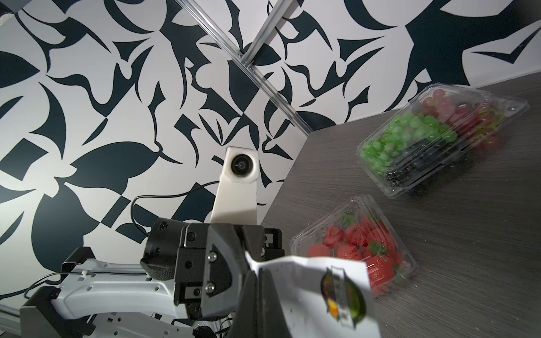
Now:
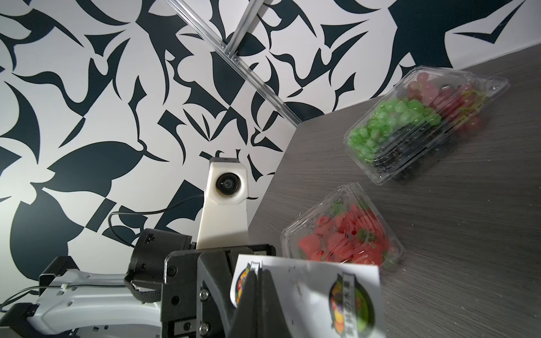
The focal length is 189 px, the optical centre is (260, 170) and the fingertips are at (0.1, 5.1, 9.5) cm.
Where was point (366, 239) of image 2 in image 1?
[377, 251]
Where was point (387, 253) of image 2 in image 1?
[398, 267]
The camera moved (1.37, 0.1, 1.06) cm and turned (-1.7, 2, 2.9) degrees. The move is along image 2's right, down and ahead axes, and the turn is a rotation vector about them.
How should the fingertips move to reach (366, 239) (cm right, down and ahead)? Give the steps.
Same point in image 1: (377, 251)
Lens distortion: small
Corrected for the turn = (377, 251) rotated by (1.7, -2, -2.9) degrees = (370, 237)
Shift in x = 370 - 366 = 4 px, too small to triangulate
Depth ≈ 29.4 cm
Right of the camera ≈ 16.4 cm
Down from the camera ≈ 9.9 cm
Offset = (right, down, depth) - fingertips = (16.4, 9.9, 29.4) - (0.1, 5.1, 9.5) = (16.3, 4.8, 19.9) cm
Would closing now pinch that exact spot? no
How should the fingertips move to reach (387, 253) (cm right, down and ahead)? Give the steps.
Same point in image 1: (398, 267)
Lens distortion: small
Corrected for the turn = (398, 267) rotated by (1.7, -2, -2.9) degrees = (391, 251)
Shift in x = 391 - 387 = 4 px, too small to triangulate
Depth ≈ 27.2 cm
Right of the camera ≈ 18.2 cm
Down from the camera ≈ 11.0 cm
Offset = (right, down, depth) - fingertips = (18.2, 11.0, 27.2) - (0.1, 5.1, 9.5) = (18.1, 5.9, 17.7) cm
Would closing now pinch that exact spot? no
